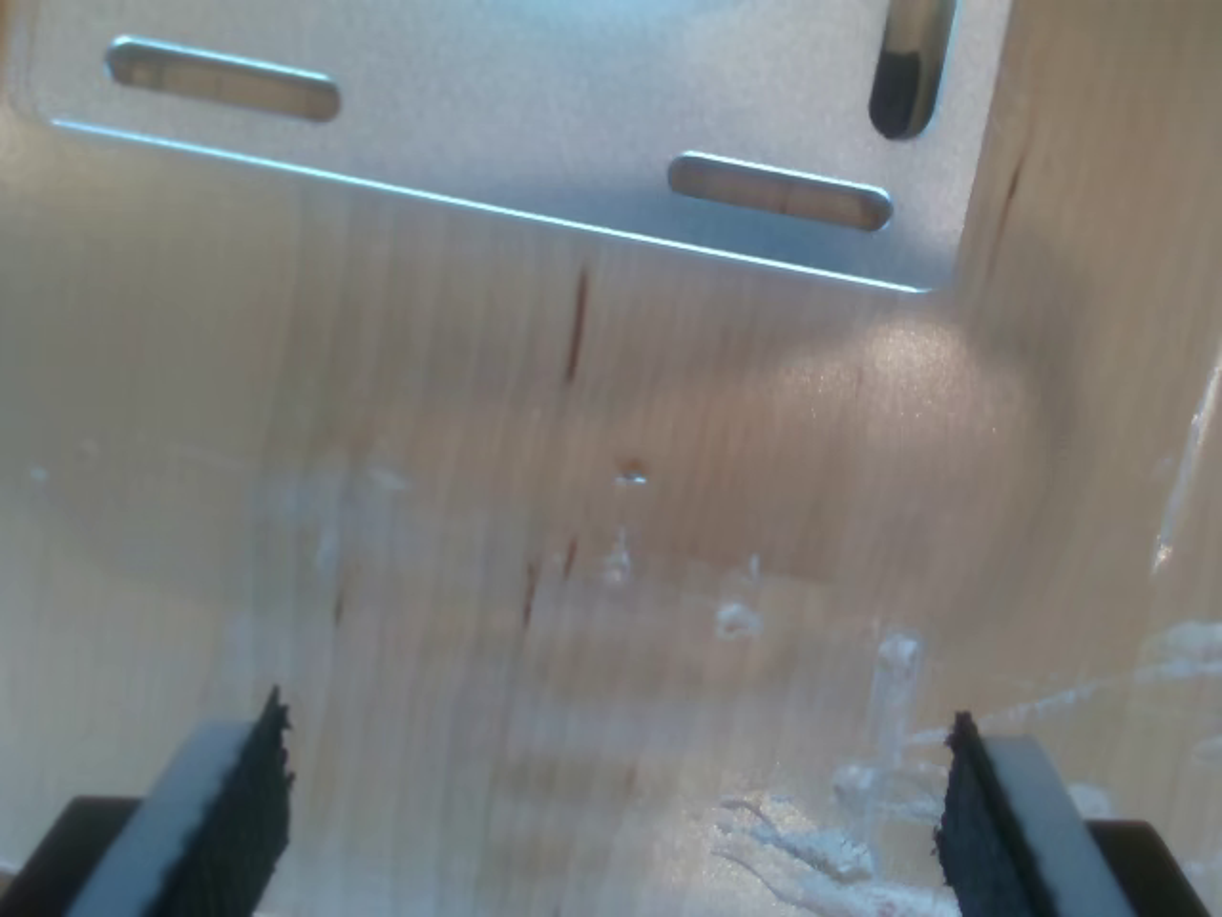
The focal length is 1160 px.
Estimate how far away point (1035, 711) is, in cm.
17.3
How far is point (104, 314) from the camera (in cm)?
16.2
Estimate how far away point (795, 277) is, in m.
0.164
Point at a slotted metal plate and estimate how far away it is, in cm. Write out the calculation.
Location: (541, 109)
Edge pixels: (168, 144), (980, 144)
Apparent size = 980 - 168 = 812 px
Real size: about 10.9 cm
Depth = focal length * real size / apparent size = 1160 * 10.9 / 812 = 15.6 cm
